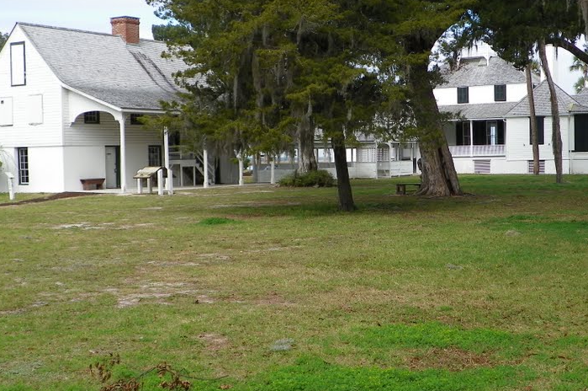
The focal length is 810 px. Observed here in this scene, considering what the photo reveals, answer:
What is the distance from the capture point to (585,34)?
19.0 meters

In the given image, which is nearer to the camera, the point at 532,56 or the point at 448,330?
the point at 448,330

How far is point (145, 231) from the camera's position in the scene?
16.5m

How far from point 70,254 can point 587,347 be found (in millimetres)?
8817

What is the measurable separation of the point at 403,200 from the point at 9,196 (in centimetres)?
1499

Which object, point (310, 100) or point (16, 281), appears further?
point (310, 100)

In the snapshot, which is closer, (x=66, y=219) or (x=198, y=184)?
(x=66, y=219)

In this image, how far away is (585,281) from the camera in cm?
934

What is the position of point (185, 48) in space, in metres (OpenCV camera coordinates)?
(-4.74, -6.43, 35.49)

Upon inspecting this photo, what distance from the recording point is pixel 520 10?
19.7 meters

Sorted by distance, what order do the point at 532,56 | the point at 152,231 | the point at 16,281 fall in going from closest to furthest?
the point at 16,281, the point at 152,231, the point at 532,56

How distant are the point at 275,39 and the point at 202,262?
6.97m

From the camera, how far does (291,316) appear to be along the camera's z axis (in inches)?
310

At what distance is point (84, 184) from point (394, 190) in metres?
12.4

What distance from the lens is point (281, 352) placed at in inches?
257

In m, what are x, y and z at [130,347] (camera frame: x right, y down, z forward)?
(-1.35, 1.25, 6.81)

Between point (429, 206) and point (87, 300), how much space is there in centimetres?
1334

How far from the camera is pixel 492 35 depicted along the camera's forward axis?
21636mm

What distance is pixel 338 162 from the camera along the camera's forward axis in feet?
65.3

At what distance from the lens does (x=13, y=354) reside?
265 inches

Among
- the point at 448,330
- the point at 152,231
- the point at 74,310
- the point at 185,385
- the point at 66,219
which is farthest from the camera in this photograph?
the point at 66,219

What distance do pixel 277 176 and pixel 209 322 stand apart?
34347 millimetres

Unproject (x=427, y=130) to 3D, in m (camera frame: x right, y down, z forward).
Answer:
(3.00, -1.46, 17.91)
